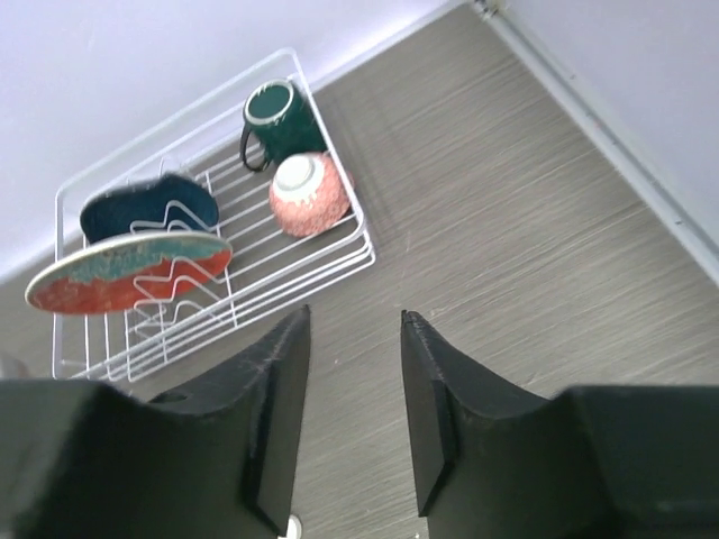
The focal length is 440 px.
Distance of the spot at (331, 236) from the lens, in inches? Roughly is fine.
22
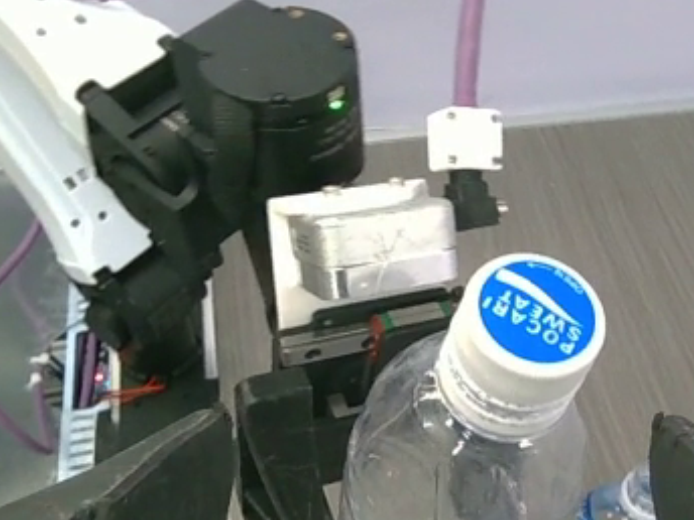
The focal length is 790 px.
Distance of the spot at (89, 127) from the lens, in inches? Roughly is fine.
15
